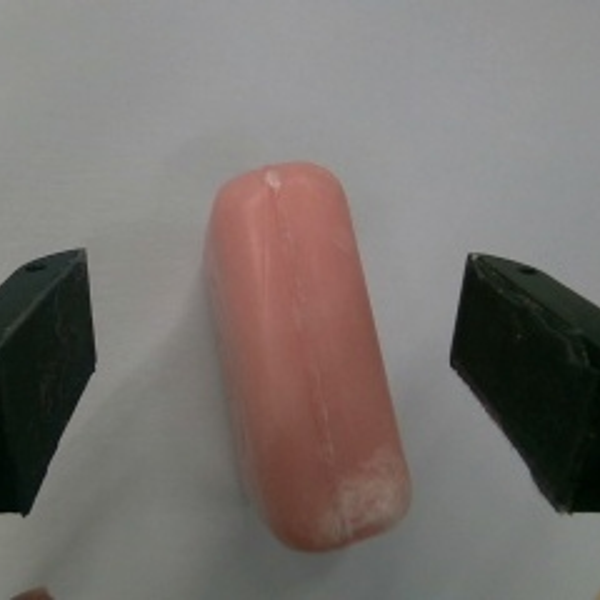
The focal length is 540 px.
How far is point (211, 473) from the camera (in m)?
0.15
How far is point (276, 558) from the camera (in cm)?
14.8
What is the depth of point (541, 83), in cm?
18.5
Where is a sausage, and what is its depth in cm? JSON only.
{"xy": [308, 356], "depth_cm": 10.5}
